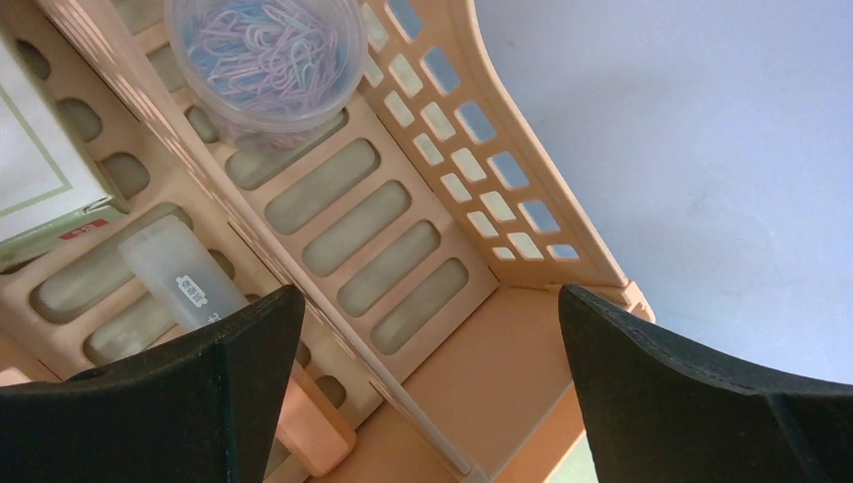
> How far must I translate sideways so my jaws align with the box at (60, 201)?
Roughly 13.4 centimetres left for the box at (60, 201).
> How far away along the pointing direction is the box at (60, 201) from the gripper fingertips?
2.9 centimetres more.
